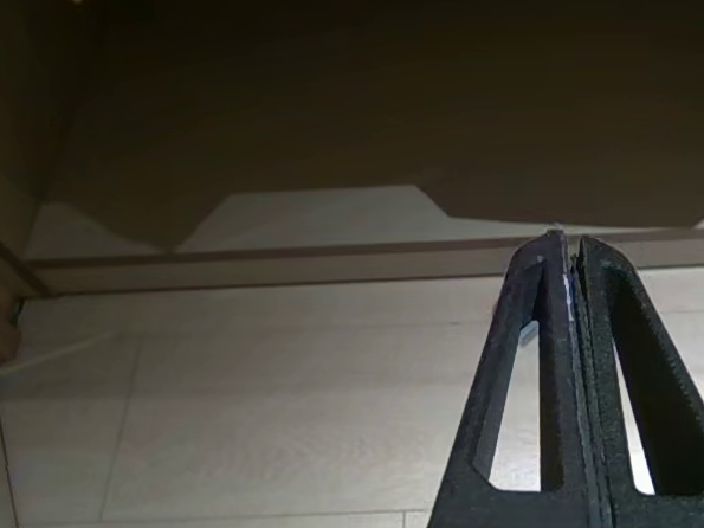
Prompt: So is the point at (239, 96) further from the camera than 180 centimetres, would you say?
Response: no

Prompt: How much distance separates the camera from the point at (699, 340), in centimeters? Digits only.
Response: 74.9

Prompt: Is the point at (189, 502) at less than 200 centimetres from the camera?
Response: yes

Prompt: Tell me how far into the scene the point at (26, 425) sits, measured from the camera. In centimeters, please. Digits only.
Response: 86.0

